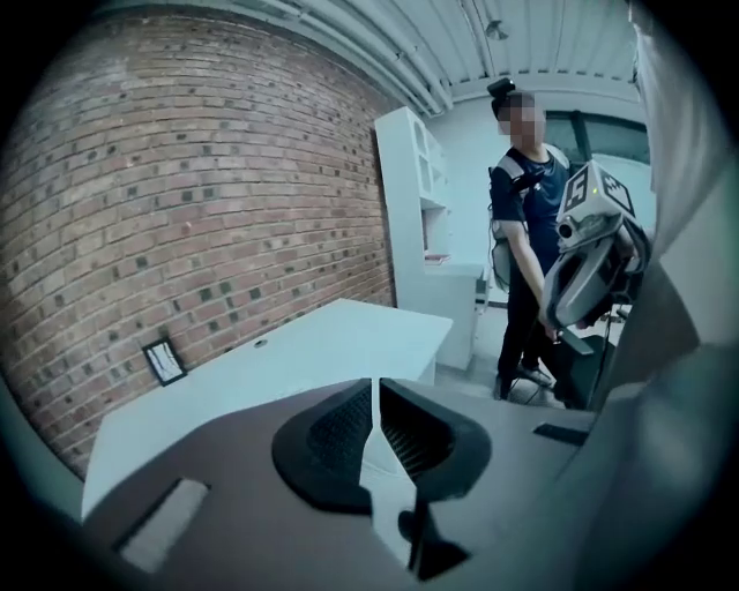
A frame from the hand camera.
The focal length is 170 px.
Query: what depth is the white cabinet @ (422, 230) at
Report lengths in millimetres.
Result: I'd estimate 1093 mm.
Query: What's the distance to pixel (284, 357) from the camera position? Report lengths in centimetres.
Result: Close to 50.4 cm.
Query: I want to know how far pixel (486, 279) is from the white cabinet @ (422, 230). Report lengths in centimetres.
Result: ~52.9 cm
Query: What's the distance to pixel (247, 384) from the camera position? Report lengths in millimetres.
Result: Around 391 mm.
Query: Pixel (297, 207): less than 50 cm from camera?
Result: Nope.
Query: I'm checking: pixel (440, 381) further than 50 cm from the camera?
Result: Yep.
